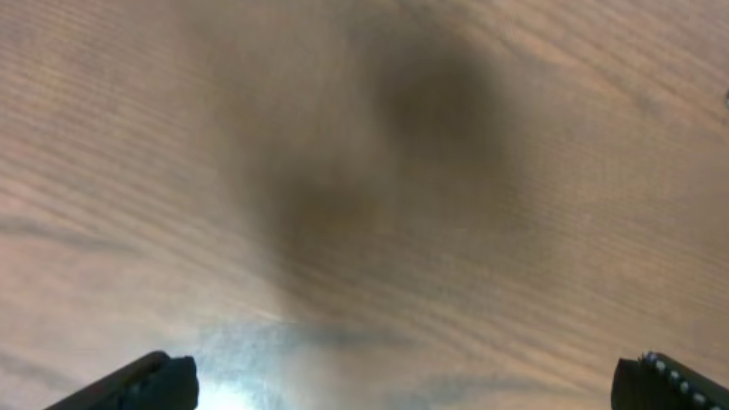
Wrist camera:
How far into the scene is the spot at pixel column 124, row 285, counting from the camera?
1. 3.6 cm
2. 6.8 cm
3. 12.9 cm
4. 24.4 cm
4
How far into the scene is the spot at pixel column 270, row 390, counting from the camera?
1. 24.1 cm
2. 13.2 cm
1
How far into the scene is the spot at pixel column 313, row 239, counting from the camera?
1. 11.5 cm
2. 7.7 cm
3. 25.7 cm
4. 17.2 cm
3
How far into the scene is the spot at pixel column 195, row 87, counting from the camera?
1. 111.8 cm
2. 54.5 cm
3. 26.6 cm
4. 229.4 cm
3
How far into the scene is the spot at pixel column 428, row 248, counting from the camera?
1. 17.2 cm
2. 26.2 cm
2
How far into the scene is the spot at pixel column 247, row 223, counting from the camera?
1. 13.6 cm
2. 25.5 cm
2
